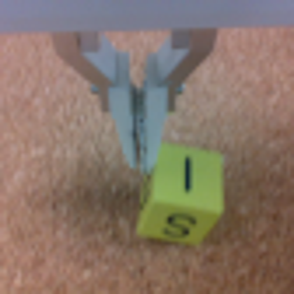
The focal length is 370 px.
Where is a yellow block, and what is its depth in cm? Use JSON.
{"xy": [183, 201], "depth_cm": 16.7}
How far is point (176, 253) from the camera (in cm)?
19.5
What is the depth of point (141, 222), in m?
0.191
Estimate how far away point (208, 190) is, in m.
0.171
